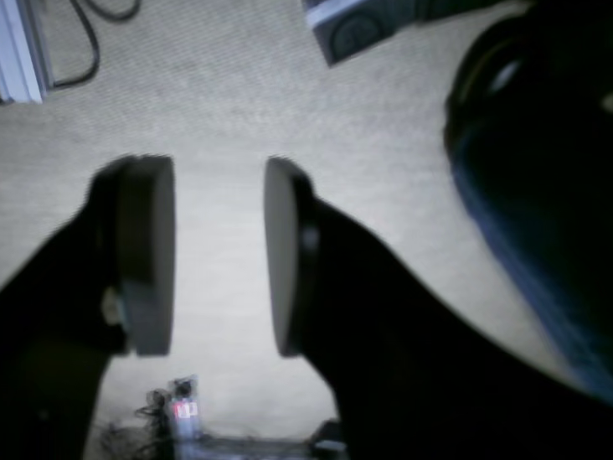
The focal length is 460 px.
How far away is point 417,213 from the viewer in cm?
97.1

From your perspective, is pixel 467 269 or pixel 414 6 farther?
pixel 467 269

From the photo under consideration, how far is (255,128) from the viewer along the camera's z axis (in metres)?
0.797

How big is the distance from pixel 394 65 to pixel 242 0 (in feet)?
0.851

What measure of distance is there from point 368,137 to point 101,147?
47.8cm

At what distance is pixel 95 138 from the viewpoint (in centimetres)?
76.8

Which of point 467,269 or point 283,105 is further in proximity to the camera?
point 467,269

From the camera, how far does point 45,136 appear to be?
0.754 meters

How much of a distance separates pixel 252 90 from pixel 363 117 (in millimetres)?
196

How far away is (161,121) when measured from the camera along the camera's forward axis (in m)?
0.763

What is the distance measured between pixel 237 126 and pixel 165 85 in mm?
141

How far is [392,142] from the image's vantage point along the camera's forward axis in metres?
0.856

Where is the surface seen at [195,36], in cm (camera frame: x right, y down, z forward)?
(-17.0, -29.6, 68.1)

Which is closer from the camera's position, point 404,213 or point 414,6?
point 414,6

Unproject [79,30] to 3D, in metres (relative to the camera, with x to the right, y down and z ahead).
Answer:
(-0.346, -0.307, 0.649)

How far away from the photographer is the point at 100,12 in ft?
2.091

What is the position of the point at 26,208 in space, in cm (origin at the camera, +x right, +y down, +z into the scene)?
(-56.6, -4.4, 84.3)

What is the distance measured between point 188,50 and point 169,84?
0.212 feet

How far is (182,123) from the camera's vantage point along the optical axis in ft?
2.527

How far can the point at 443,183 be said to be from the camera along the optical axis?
3.043 feet

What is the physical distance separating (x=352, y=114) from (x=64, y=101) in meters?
0.490
